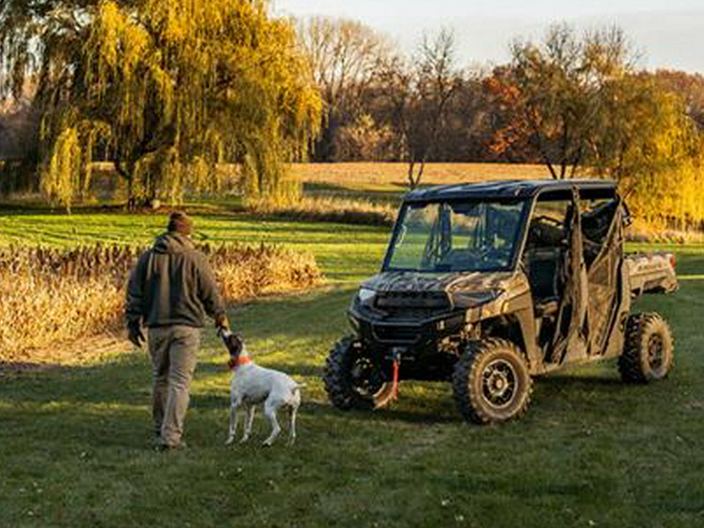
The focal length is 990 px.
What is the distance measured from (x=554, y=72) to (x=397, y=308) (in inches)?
2016

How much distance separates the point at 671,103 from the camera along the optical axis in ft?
162

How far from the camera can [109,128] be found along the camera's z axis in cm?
4116

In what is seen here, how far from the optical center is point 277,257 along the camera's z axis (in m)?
23.7

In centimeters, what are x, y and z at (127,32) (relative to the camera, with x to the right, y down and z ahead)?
(-909, -940, 4024)

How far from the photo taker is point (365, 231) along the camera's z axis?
141 ft

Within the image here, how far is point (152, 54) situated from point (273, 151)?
641 centimetres

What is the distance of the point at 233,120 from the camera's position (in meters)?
42.8

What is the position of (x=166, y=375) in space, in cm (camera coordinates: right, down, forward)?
(-163, 98, 881)

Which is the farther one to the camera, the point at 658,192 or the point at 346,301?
the point at 658,192

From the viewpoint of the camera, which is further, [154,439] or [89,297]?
[89,297]

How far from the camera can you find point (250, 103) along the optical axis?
42.3m

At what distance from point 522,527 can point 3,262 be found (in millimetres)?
13864

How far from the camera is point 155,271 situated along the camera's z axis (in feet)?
28.3

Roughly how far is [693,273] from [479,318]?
21023mm

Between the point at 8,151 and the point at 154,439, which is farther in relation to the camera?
the point at 8,151

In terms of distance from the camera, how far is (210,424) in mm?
9570

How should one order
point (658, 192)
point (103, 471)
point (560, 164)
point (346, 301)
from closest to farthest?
point (103, 471)
point (346, 301)
point (658, 192)
point (560, 164)

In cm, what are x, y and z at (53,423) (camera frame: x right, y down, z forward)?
(-286, 153, 961)

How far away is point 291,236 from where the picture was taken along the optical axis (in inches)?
1527

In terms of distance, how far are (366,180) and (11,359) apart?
65367mm

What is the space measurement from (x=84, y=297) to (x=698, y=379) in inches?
373

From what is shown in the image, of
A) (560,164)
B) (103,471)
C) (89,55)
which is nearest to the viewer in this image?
(103,471)
